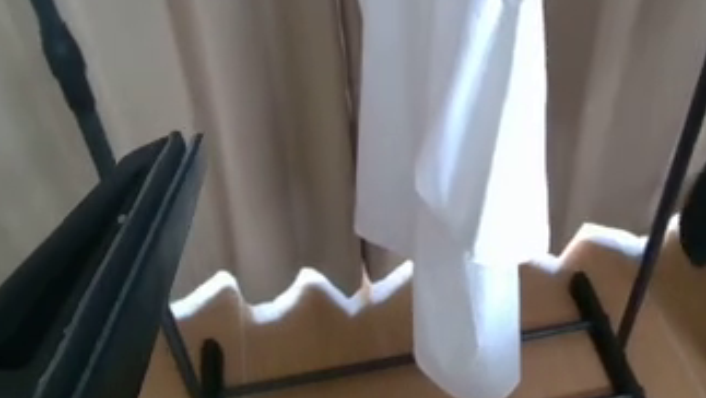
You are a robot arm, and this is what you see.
Input: What depth would a depth sensor at the camera report for the point at <680, 281>?
[1] 0.703 m [2] 1.413 m
Output: 2
Input: The point at <221, 49> or the point at <477, 237>: which one is farther away from the camera?
[1] the point at <477, 237> [2] the point at <221, 49>
Output: 2
Input: The point at <455, 230> from the point at <324, 377>, distance?
[1] 0.817 m [2] 0.355 m [3] 0.538 m
Output: 1
Input: How far is the point at <643, 64> from me, looking through this camera?
[1] 1.166 m [2] 0.705 m
Output: 1
Input: How far is the point at <455, 230> from me, looking through this camera?
[1] 0.599 m [2] 0.904 m
Output: 1
Input: Need to know how much deeper the point at <324, 377> is than the point at <182, 62>.
[1] 0.204 m [2] 0.468 m [3] 0.135 m [4] 0.309 m
Output: 4
